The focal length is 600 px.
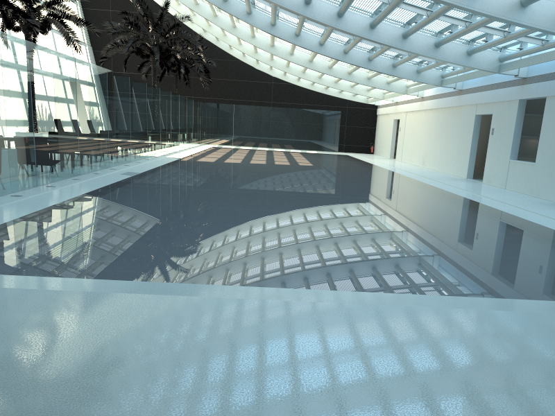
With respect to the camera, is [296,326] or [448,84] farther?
[448,84]

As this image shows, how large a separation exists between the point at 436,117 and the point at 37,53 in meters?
19.2

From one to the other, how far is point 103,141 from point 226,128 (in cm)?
2463

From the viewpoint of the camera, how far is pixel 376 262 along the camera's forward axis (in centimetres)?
710

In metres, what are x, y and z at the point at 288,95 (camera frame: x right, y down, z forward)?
(0.80, -7.44, 42.63)

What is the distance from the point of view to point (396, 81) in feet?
98.8

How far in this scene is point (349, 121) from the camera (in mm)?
42892

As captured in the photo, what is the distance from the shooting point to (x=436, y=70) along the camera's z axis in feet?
79.0

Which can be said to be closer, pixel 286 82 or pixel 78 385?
pixel 78 385

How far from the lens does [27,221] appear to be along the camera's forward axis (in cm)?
855

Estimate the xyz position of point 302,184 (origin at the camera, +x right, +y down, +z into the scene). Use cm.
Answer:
(70, -63, 1696)

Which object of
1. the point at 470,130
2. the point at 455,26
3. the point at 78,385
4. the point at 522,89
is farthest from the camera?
the point at 470,130

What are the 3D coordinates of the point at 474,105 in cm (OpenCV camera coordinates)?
(711, -363, 2252)

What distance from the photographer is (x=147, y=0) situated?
41800 millimetres

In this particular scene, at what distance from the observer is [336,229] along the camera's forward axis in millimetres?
9427

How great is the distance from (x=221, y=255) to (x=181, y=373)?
3.59 metres

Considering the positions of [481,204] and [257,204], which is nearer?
[257,204]

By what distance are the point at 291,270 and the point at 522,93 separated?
46.8 feet

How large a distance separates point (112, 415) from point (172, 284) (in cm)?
272

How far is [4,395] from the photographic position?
3048 millimetres

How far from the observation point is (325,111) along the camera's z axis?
1634 inches

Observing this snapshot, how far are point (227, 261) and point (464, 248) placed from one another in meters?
3.55

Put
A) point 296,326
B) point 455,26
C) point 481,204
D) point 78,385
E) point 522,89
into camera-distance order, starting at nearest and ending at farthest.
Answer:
point 78,385 → point 296,326 → point 481,204 → point 455,26 → point 522,89
